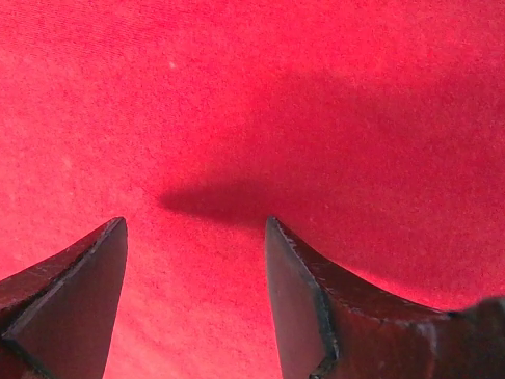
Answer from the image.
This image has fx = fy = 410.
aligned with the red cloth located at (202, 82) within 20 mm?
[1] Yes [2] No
[2]
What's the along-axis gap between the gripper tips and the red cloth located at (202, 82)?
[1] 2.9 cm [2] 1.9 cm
[1]
